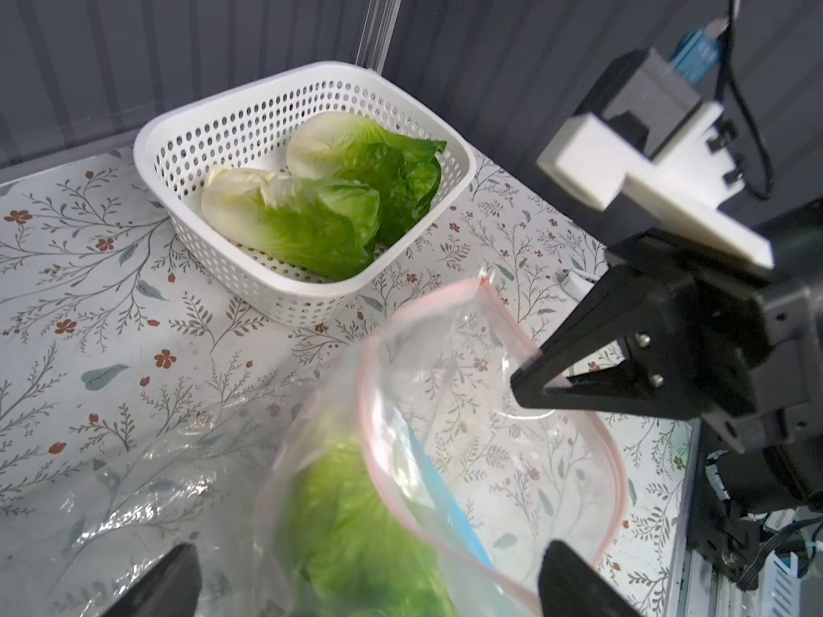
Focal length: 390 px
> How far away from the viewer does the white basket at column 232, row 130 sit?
approximately 16.4 inches
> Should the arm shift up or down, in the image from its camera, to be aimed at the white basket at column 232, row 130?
up
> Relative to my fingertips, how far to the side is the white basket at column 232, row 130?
5.7 inches to the left
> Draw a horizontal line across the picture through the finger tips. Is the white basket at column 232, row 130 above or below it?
above
